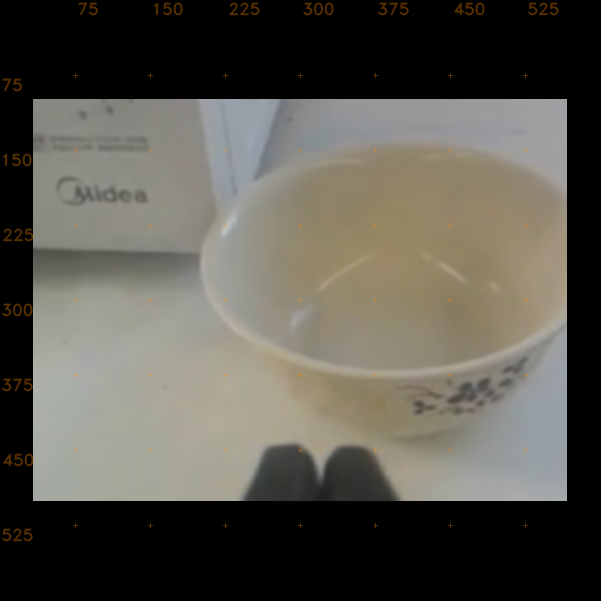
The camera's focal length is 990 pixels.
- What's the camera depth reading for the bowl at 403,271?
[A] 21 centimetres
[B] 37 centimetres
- [B] 37 centimetres
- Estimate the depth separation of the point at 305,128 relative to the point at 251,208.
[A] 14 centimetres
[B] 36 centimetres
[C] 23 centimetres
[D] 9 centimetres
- [A] 14 centimetres
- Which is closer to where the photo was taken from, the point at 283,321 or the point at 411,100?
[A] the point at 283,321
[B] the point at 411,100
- [A] the point at 283,321
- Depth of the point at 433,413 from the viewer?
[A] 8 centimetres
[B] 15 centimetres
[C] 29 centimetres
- [C] 29 centimetres
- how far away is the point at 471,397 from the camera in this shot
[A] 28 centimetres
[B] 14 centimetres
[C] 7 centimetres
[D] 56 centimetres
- [A] 28 centimetres
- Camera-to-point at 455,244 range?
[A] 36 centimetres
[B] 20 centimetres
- [A] 36 centimetres
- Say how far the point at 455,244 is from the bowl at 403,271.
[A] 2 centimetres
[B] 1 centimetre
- [A] 2 centimetres
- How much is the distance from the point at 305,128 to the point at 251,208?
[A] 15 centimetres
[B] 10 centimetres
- [A] 15 centimetres
